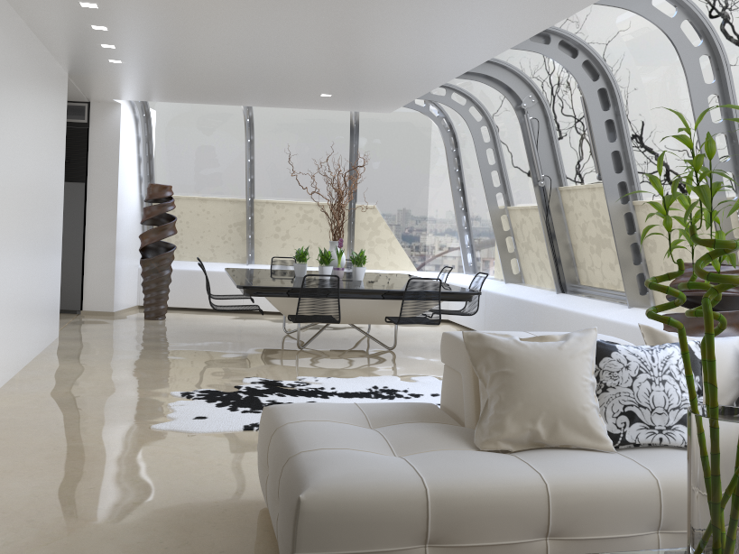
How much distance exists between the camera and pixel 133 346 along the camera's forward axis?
8.56m

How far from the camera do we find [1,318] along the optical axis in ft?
20.5

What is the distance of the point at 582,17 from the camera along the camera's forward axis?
21.8 ft

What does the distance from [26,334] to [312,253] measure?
224 inches

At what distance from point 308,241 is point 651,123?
650 cm

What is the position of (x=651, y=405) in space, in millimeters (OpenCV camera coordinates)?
(1191, 544, 3355)

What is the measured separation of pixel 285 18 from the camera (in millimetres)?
5974

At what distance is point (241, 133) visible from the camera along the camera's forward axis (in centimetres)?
1191

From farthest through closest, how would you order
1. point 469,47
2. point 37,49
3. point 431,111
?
point 431,111, point 37,49, point 469,47

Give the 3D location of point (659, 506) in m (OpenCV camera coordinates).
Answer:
(1.09, 0.86, 2.99)

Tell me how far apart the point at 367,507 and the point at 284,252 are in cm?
985

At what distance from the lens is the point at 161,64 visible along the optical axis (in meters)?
8.04

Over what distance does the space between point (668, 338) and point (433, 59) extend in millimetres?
4129

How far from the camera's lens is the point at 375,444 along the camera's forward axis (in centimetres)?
332

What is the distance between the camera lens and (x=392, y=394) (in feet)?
21.6

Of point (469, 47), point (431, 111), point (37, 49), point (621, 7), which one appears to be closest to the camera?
point (621, 7)

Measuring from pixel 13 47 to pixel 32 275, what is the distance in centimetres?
215

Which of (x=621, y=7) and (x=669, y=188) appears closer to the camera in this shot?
(x=621, y=7)

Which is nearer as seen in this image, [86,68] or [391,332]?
[86,68]

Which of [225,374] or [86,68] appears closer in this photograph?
[225,374]

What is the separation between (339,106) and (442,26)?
431 centimetres

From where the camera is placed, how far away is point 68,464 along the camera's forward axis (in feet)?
14.6

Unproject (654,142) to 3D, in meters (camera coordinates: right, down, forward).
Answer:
(2.51, -1.19, 6.91)
